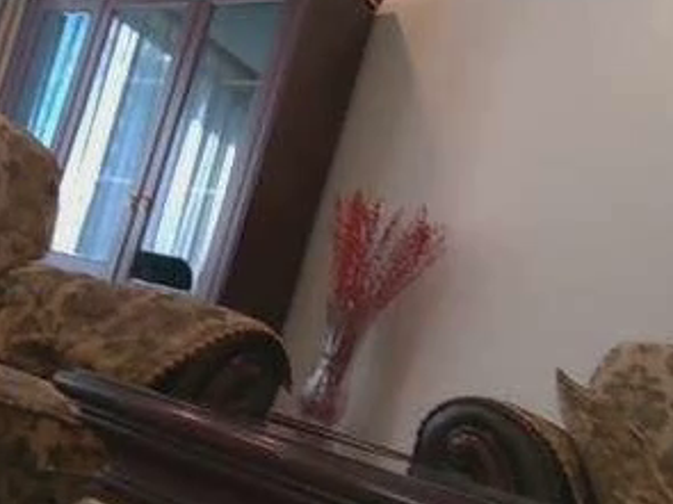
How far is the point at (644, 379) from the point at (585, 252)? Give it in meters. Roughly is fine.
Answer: 0.5 m.
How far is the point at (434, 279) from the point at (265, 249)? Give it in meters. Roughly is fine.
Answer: 0.5 m.
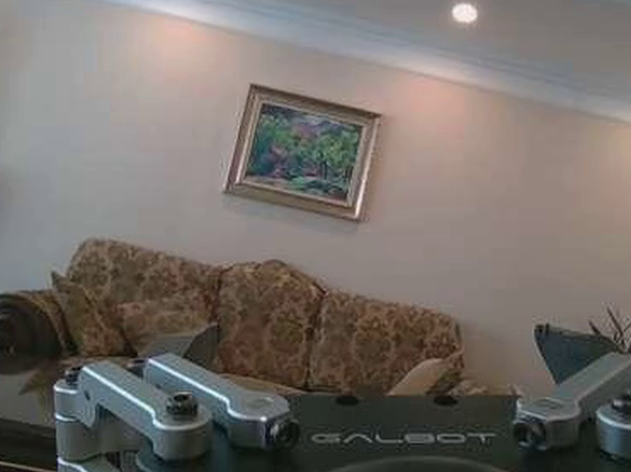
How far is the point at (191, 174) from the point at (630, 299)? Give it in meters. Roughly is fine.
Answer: 2.5 m.
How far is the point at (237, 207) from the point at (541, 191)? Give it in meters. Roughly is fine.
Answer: 1.7 m.
